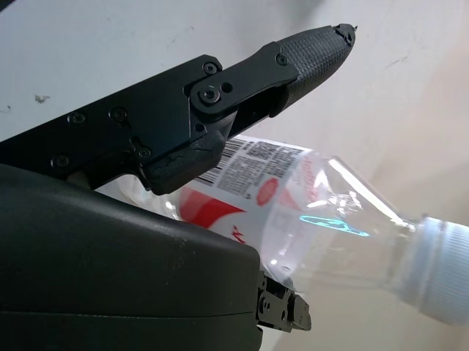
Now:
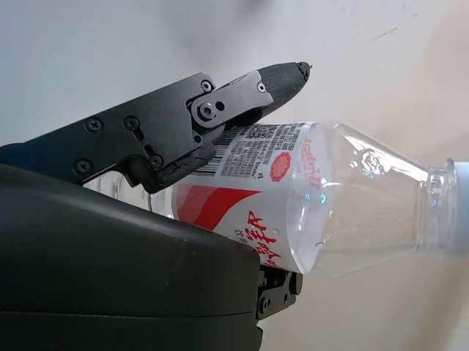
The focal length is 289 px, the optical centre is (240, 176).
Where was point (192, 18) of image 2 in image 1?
[254, 30]
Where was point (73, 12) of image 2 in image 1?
[169, 14]
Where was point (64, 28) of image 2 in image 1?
[160, 28]
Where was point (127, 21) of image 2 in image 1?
[206, 27]
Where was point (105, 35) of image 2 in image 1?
[188, 37]
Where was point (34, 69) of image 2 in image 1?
[134, 60]
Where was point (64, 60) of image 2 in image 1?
[156, 55]
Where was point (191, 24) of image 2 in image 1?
[253, 35]
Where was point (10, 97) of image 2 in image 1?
[113, 83]
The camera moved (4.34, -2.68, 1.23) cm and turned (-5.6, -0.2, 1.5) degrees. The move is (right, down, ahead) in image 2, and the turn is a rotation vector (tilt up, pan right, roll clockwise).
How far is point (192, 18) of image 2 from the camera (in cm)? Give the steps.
In image 1: (254, 30)
Lens distortion: small
Without the rotation = (254, 30) rotated by (5.6, 0.2, -1.5) degrees = (251, -8)
Disparity in x = 251 − 192 = 59 px
Pixels from centre = 251 − 240 = 11 px
Depth = (focal length × move right − pixels from centre × move ahead) / disparity = (289 × 4.34 − 11 × 1.23) / 59 = (1254.26 − 13.53) / 59 = 1240.73 / 59 = 21.0 cm
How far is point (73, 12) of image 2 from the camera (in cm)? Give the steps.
In image 1: (169, 14)
Lens distortion: small
Without the rotation = (169, 14) rotated by (5.6, 0.2, -1.5) degrees = (161, -23)
Disparity in x = 161 − 73 = 88 px
Pixels from centre = 161 − 240 = -79 px
Depth = (focal length × move right − pixels from centre × move ahead) / disparity = (289 × 4.34 − (-79) × 1.23) / 88 = (1254.26 − (-97.17)) / 88 = 1351.43 / 88 = 15.4 cm
